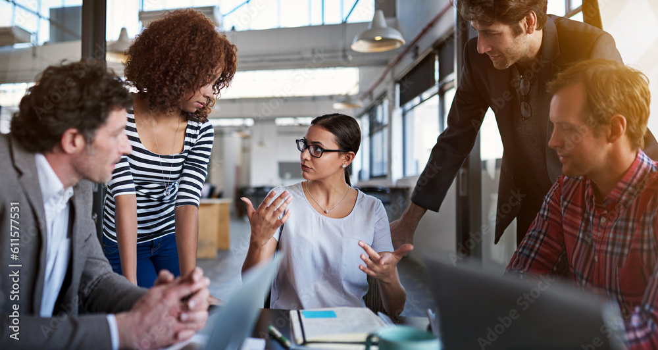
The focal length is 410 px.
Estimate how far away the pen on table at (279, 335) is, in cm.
94.1
